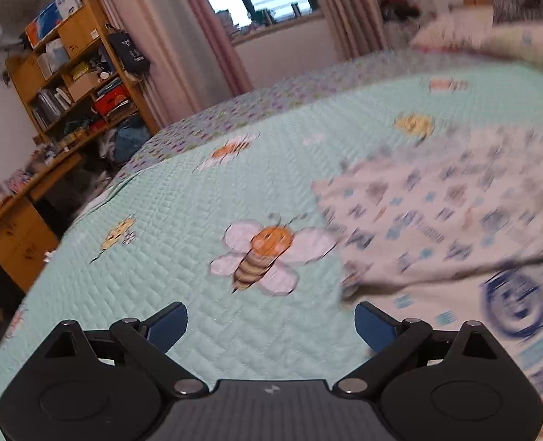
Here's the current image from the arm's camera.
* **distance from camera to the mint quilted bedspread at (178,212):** 459 mm
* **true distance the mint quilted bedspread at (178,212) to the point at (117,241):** 140 mm
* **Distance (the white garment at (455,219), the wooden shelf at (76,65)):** 2535 mm
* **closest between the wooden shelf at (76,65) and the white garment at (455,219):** the white garment
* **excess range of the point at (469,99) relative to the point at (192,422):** 408 mm
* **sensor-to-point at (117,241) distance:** 466 mm
